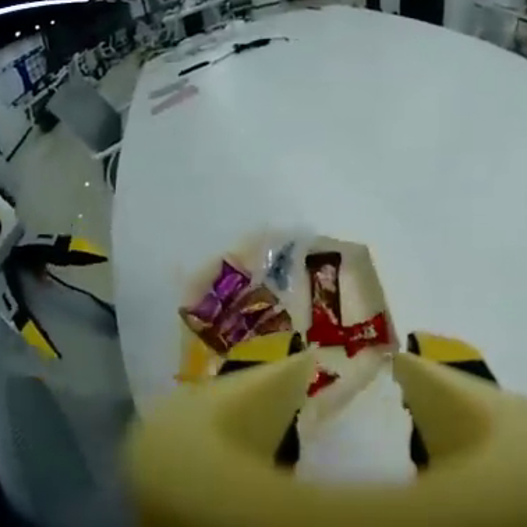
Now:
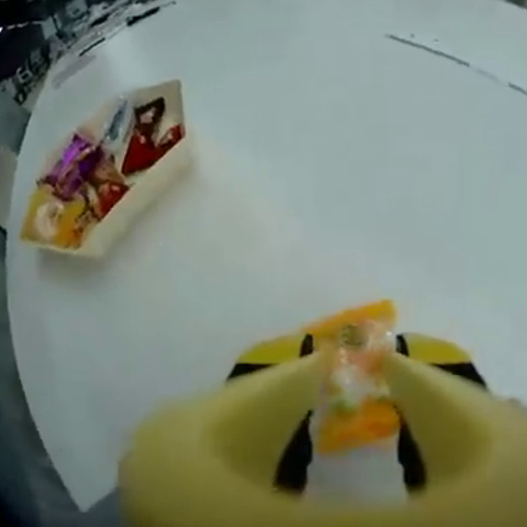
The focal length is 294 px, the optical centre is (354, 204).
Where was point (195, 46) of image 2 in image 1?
[340, 144]
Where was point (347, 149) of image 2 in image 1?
[513, 358]
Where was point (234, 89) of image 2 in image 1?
[410, 253]
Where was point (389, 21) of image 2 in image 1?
out of view
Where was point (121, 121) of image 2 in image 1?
[290, 268]
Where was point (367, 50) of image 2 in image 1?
[524, 217]
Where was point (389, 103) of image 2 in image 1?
out of view
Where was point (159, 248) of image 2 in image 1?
[363, 430]
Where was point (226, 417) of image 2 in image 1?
on the gripper
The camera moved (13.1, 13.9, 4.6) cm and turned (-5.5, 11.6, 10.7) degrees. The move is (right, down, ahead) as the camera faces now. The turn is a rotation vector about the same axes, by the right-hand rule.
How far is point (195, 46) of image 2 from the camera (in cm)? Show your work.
Match in image 1: (340, 144)
Lens distortion: too large to triangulate
Depth by eye ≈ 38.2 cm
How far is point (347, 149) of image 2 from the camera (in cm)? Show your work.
Match in image 1: (513, 358)
Lens distortion: too large to triangulate
Depth by eye ≈ 21.7 cm
